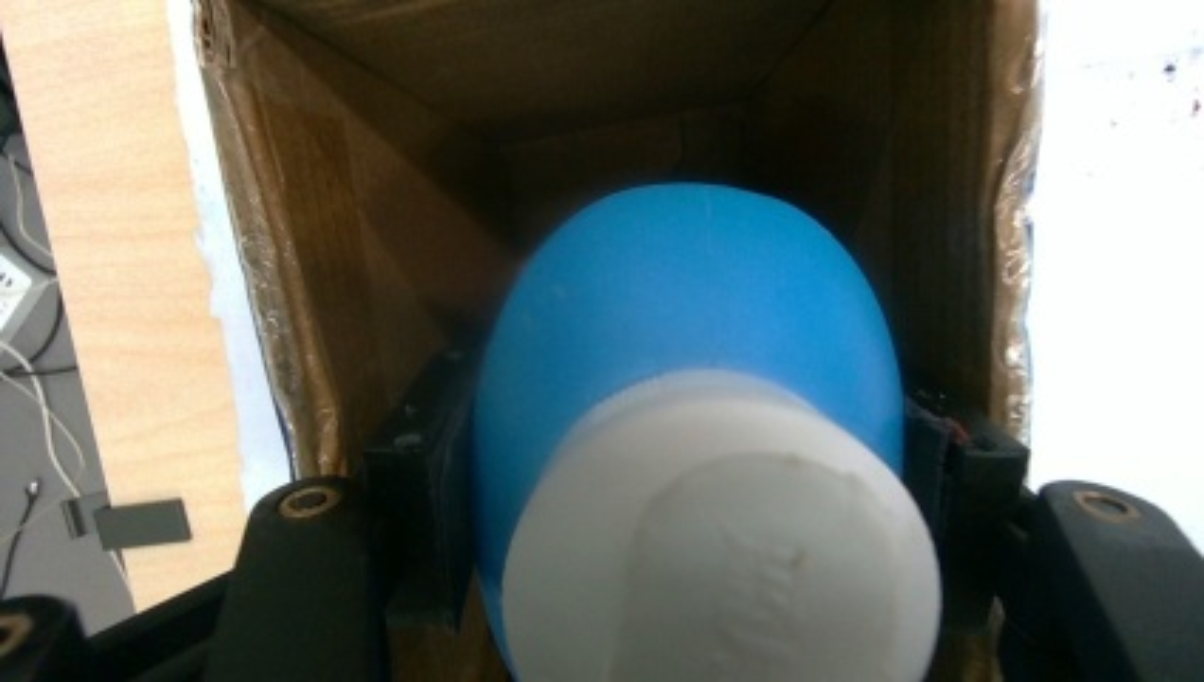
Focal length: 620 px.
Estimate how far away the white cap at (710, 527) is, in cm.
6.0
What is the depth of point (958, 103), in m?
0.082
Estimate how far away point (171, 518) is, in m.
0.289
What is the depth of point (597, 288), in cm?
7.2
